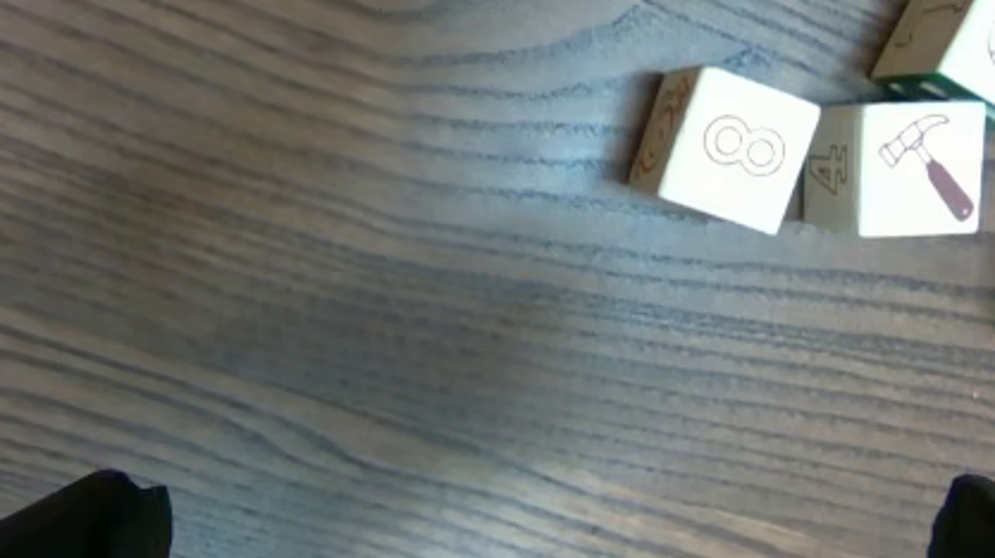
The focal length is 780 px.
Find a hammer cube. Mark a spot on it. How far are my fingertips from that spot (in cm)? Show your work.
Where the fingertips would meet: pixel (510, 519), depth ≈ 9.5 cm
Hammer cube: pixel (893, 158), depth ≈ 17.3 cm
Forward = object depth - fingertip depth = 17.3 - 9.5 = 7.8 cm
Right of the fingertips ≈ 8.5 cm
Down from the fingertips ≈ -5.3 cm
Straight-line distance = √(forward² + right² + down²) = √(7.8² + 8.5² + (-5.3)²) = 12.7 cm
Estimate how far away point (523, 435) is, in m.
0.204
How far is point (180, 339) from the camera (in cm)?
19.0
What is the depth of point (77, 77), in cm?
17.9
